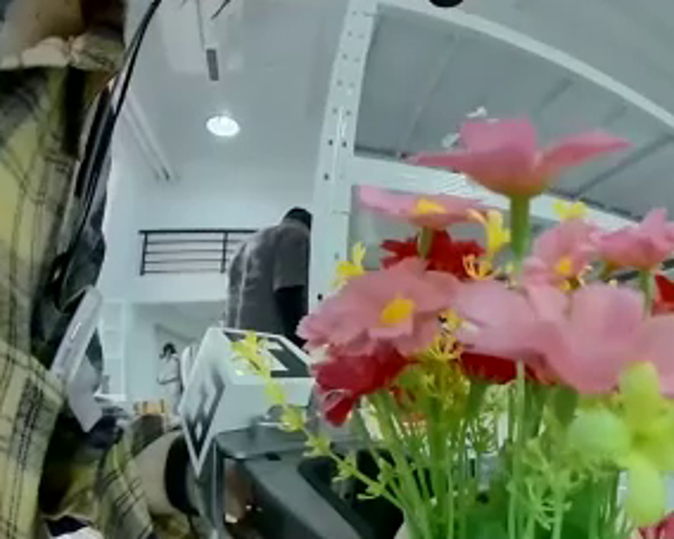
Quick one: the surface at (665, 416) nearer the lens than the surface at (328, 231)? Yes.
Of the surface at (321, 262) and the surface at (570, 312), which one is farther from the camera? The surface at (321, 262).
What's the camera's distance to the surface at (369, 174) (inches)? 22.6 in.
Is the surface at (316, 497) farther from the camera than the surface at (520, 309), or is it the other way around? The surface at (316, 497).
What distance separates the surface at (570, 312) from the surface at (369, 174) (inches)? 21.2 in.
